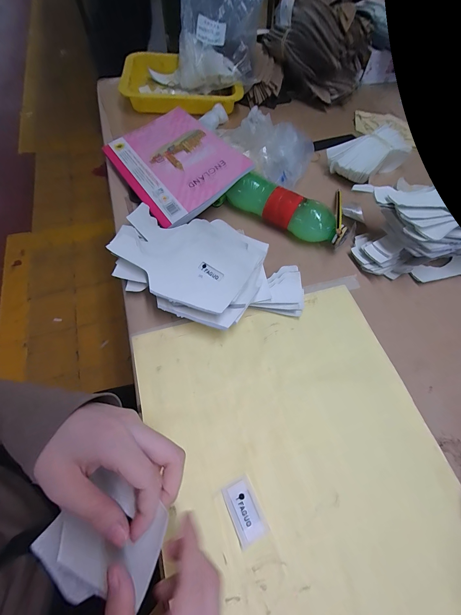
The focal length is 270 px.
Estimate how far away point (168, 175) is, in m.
0.46
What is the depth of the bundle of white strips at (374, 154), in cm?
51.4
